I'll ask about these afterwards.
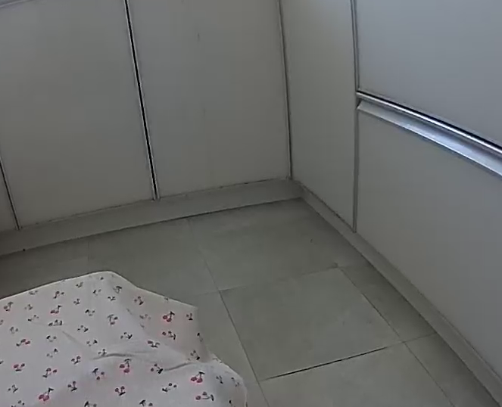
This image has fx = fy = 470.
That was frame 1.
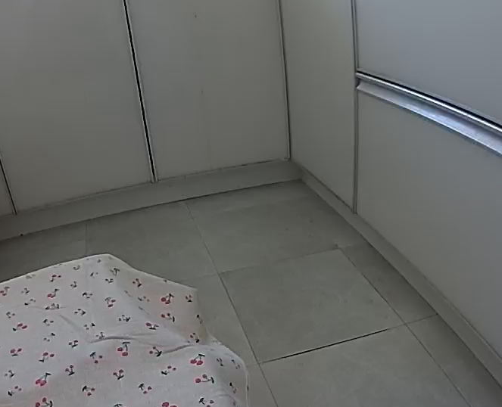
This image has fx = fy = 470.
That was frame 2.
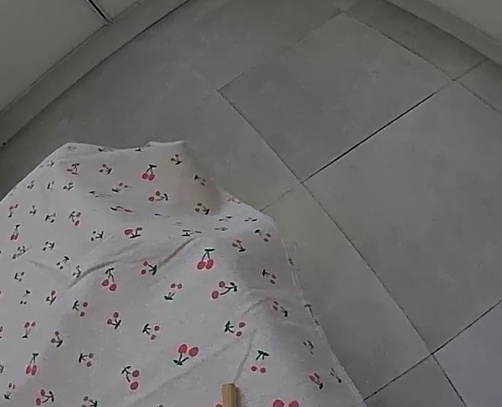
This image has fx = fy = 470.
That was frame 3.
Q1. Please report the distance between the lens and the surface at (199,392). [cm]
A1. 25.6

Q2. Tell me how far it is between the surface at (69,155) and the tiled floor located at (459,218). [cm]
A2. 45.4

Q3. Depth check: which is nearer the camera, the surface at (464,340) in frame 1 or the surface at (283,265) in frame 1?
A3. surface at (464,340) in frame 1

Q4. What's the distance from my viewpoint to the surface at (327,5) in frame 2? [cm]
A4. 96.8

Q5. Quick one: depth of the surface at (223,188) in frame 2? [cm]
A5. 139.0

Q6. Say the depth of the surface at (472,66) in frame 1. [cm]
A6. 60.5

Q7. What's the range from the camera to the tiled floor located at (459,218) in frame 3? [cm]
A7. 53.9

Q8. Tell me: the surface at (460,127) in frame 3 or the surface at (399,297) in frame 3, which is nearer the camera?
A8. surface at (399,297) in frame 3

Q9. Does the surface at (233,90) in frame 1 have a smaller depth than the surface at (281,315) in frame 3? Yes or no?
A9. no

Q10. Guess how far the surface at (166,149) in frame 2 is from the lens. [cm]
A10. 128.2

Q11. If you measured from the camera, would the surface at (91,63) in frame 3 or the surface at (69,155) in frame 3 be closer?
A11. surface at (69,155) in frame 3

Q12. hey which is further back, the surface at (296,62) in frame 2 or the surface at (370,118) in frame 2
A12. surface at (296,62) in frame 2

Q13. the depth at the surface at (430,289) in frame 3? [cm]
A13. 50.5

